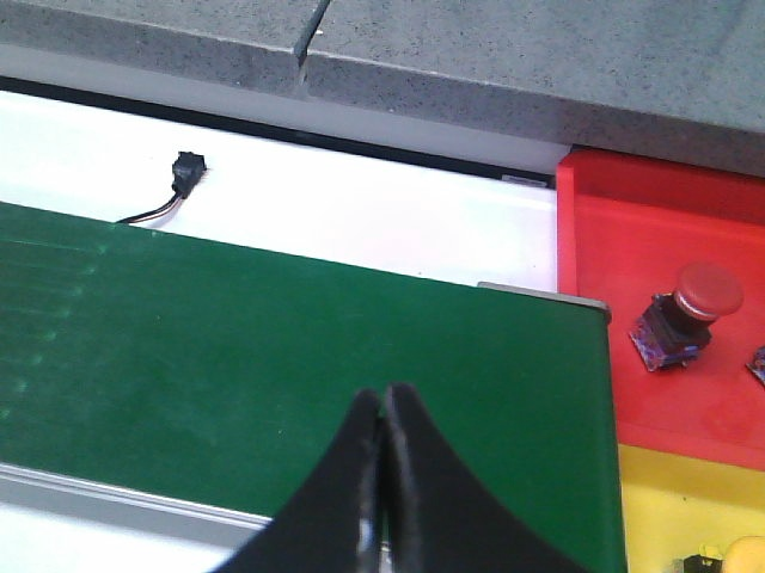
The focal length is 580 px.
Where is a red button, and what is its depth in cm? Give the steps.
Position in the image: (710, 293)
Edges: (709, 263), (709, 319)
Size in the image = 319 - 263 = 56 px
Real size ~ 3.4 cm
Distance = focal length * real size / size in the image = 580 * 3.4 / 56 = 35.2 cm
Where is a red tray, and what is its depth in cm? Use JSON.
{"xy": [638, 217], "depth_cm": 47.1}
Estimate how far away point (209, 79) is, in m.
0.47
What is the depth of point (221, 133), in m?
0.51
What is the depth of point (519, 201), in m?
0.48
